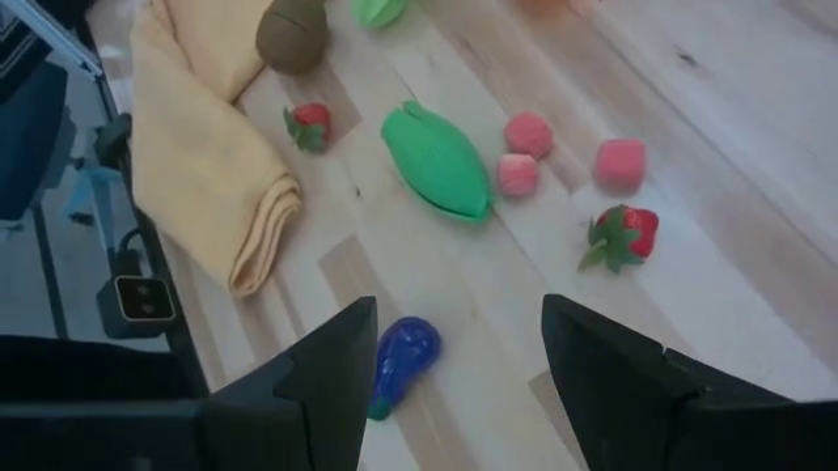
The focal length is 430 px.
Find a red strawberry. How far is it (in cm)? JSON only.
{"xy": [621, 234], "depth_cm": 22.6}
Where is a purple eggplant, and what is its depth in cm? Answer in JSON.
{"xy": [411, 342], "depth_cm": 26.4}
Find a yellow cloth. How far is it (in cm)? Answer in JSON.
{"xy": [216, 191], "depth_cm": 36.1}
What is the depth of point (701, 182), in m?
0.241
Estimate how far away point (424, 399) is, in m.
0.279
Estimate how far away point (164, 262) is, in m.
0.395
